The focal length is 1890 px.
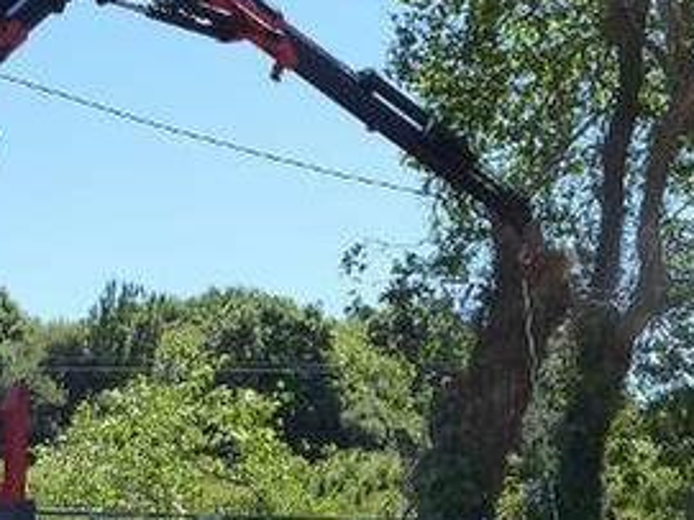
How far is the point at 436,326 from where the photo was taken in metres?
28.4

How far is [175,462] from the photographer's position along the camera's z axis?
103 feet

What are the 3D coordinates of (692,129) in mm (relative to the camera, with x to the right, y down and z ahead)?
(5129, -1944, 27658)

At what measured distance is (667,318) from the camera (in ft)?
93.3

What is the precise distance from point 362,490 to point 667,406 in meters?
6.15

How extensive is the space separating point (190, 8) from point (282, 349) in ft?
189

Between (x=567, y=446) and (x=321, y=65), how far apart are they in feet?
25.4

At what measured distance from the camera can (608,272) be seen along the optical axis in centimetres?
2749

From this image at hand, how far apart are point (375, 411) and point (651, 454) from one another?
5091mm

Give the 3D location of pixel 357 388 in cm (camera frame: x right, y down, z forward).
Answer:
(21, 235, 3482)

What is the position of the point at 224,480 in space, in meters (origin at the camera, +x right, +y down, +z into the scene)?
(-2.00, 3.63, 31.58)

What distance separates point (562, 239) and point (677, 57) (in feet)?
10.5

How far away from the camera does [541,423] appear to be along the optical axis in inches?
1055

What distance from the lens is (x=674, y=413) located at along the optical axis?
28.4 meters

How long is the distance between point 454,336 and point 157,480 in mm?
5389

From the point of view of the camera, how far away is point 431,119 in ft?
75.4

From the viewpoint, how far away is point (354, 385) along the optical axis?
35.2 meters

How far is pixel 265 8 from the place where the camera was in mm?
21015
